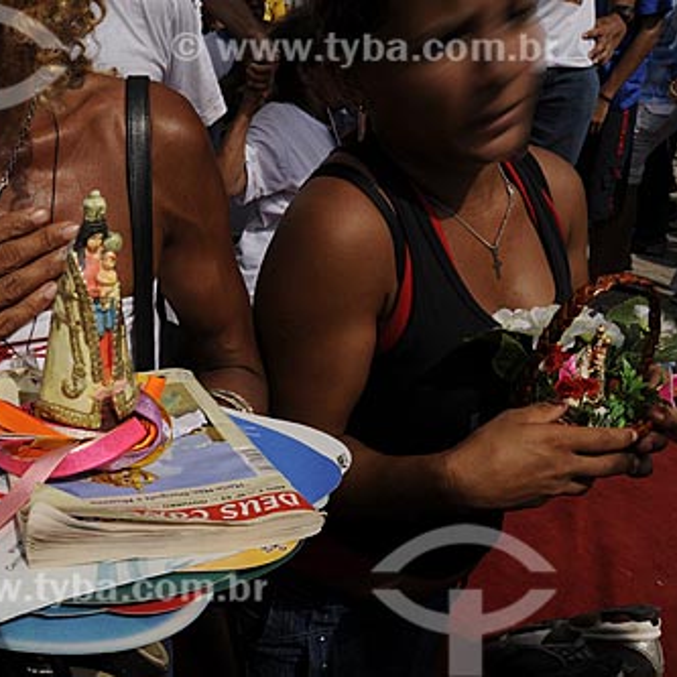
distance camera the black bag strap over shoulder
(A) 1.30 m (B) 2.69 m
(A)
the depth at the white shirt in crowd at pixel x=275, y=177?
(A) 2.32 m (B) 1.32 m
(A)
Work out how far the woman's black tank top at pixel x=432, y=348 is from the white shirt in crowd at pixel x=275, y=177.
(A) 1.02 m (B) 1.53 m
(A)
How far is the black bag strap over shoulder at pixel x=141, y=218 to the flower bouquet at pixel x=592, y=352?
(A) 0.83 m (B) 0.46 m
(B)
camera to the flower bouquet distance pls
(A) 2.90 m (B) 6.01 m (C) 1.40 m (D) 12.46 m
(C)
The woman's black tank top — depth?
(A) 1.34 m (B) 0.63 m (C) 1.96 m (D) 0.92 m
(A)
